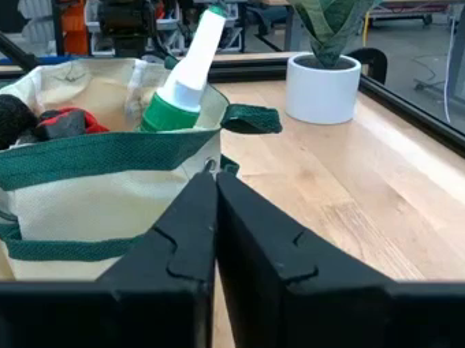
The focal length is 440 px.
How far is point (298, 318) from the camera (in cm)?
5.3
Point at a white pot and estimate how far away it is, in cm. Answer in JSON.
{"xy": [322, 89], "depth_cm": 57.1}
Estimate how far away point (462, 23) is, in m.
2.61
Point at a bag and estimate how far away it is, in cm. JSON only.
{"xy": [63, 198], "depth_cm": 22.1}
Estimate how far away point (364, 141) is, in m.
0.54
